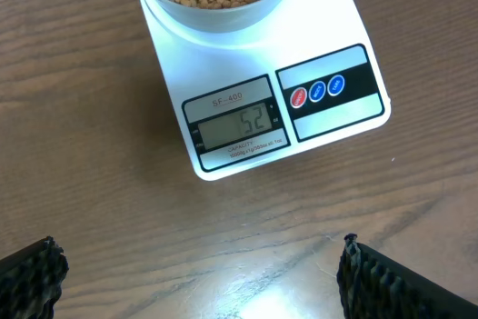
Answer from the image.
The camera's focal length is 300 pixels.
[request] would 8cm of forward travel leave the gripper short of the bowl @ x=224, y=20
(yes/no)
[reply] yes
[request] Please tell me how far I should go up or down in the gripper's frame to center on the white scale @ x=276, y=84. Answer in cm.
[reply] up 2.5cm
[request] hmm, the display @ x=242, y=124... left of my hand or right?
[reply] right
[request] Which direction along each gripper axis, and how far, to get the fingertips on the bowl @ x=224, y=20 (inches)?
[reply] right 0.5in, up 2.7in, forward 5.2in
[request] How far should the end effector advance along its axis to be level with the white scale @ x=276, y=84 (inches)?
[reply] approximately 5.8in
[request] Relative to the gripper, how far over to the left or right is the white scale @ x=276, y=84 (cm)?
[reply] right 5.4cm
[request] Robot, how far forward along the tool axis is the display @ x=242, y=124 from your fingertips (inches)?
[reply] approximately 5.3in
